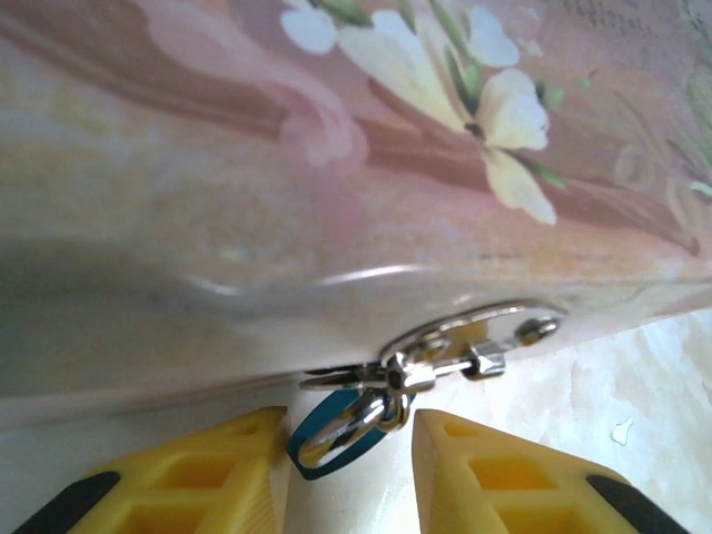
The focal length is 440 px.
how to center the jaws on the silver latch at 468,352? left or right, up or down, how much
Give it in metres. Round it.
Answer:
right 0.02 / up 0.03
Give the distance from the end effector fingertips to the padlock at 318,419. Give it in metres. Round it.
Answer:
0.01
